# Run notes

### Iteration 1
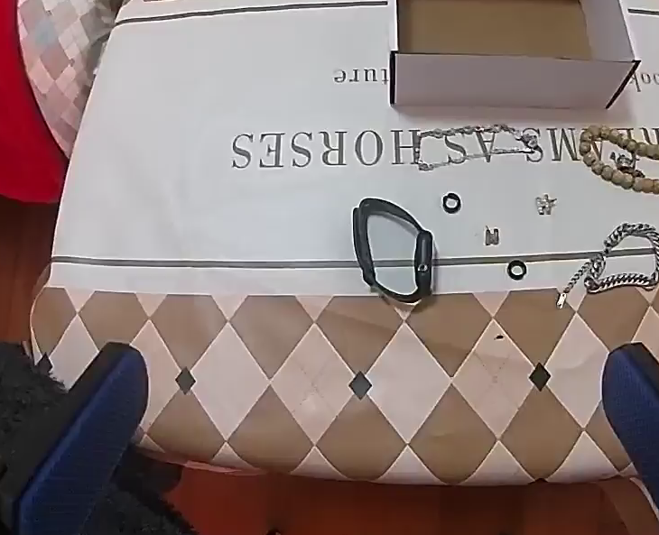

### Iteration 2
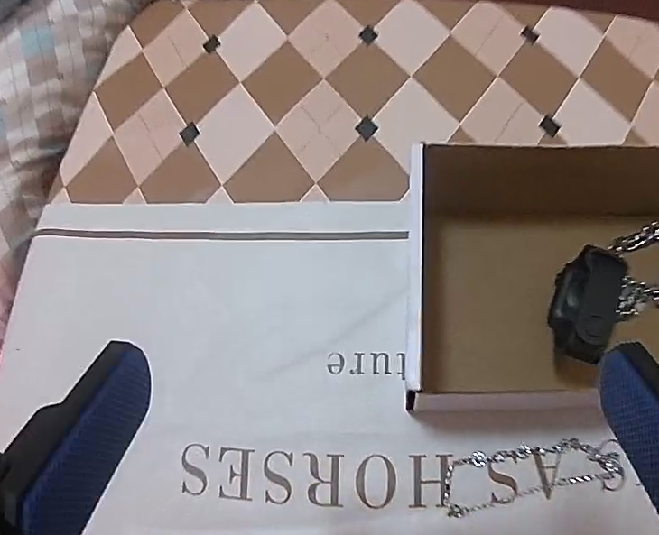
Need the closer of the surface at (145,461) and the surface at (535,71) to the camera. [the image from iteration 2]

the surface at (145,461)

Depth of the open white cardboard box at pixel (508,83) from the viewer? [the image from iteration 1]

about 36.9 cm

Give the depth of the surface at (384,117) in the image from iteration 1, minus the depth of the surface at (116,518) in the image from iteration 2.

13.3 cm

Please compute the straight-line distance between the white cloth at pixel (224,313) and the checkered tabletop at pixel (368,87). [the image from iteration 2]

about 17.8 cm

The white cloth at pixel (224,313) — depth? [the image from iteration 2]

about 31.6 cm

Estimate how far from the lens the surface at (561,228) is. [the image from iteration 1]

about 37.6 cm

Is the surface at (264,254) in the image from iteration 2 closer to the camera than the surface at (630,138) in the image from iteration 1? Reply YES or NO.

YES

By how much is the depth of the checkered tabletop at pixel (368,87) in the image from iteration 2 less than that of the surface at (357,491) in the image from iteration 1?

39.4 cm

